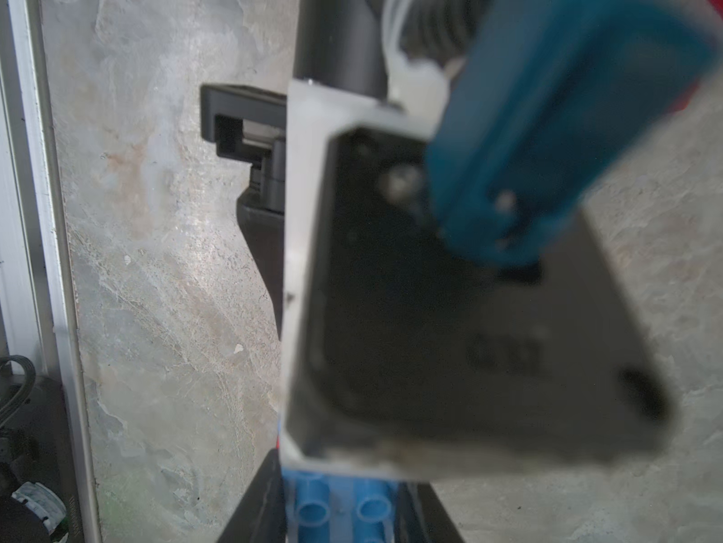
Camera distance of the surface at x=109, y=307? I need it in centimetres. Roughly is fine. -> I'd estimate 18 centimetres.
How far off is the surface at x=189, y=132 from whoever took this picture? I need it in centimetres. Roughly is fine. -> Roughly 17 centimetres.
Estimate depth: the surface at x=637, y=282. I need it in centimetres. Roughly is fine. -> It's about 22 centimetres away.
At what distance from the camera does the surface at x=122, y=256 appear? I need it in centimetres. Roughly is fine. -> Depth: 18 centimetres.
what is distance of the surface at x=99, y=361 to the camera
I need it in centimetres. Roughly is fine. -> That's 19 centimetres.
